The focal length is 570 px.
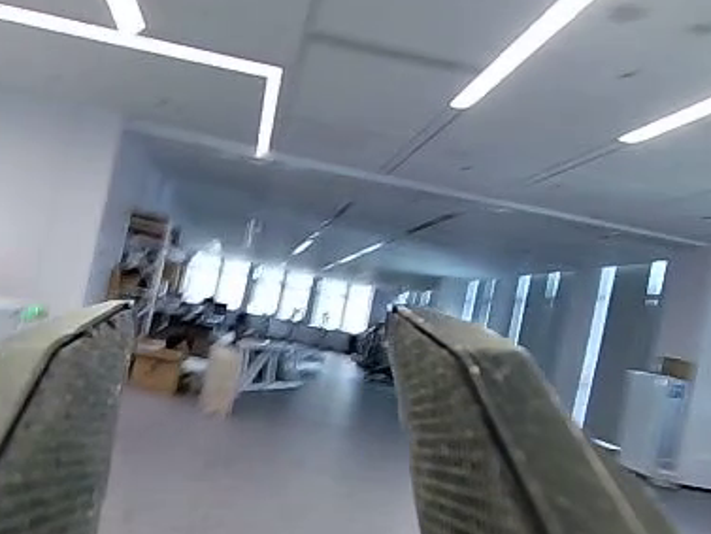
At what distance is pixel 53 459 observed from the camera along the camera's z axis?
0.06 metres

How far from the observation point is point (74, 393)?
69 millimetres

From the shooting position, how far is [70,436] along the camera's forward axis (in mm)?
68

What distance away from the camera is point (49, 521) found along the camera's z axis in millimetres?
61

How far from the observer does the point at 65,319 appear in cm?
7.7

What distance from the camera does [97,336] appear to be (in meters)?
0.08
